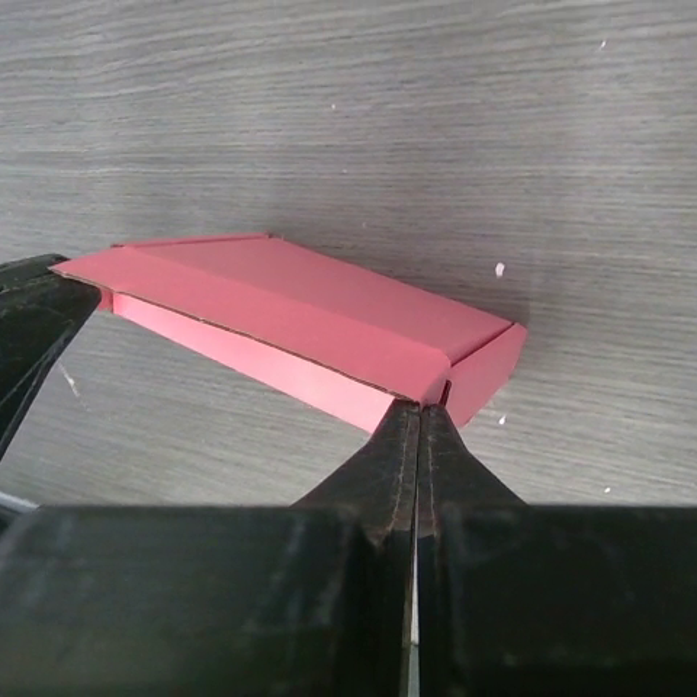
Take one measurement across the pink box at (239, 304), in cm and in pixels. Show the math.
True size ≈ 14.1 cm
Endpoints: (96, 254), (493, 394)
Size in the image = √((493 - 96)² + (394 - 254)²) = 421 px
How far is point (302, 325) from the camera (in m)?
0.17
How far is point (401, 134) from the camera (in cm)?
22.3
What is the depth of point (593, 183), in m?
0.20
